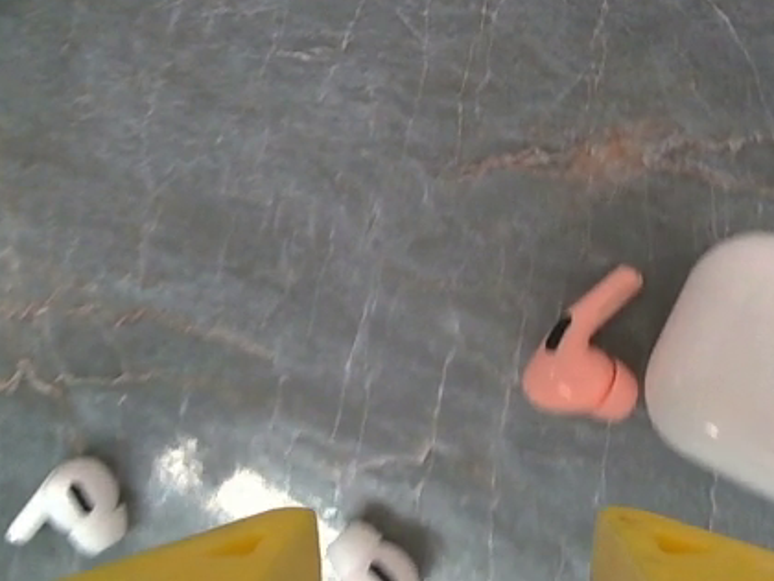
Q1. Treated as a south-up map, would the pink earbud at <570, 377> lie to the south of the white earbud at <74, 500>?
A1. Yes

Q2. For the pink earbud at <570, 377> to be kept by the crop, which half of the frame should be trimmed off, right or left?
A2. Left

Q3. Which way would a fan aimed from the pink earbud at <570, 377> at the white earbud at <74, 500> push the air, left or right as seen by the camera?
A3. Left

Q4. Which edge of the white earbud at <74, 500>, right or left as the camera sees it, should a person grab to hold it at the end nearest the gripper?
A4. Right

